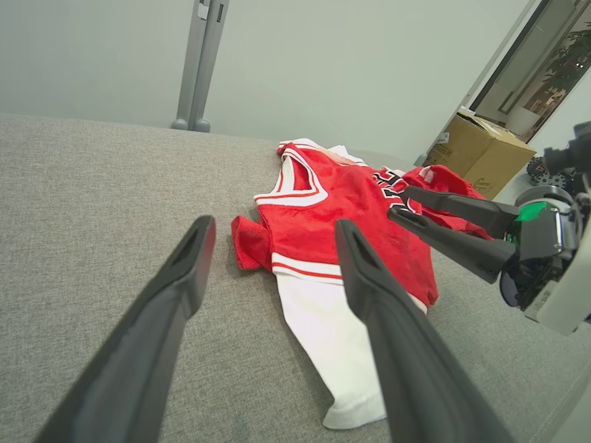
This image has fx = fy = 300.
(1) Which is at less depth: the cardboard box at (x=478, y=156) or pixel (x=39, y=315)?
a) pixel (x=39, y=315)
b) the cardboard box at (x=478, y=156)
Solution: a)
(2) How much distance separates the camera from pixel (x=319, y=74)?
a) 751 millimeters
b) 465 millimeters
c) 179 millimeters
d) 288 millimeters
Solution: a)
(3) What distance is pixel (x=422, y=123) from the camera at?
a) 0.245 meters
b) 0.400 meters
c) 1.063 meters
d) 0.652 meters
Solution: c)
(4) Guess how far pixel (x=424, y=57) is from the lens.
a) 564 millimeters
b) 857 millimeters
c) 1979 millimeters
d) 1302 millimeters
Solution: b)
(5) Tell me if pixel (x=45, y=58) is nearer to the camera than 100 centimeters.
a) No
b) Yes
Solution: b)
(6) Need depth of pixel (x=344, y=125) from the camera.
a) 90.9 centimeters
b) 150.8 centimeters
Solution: a)
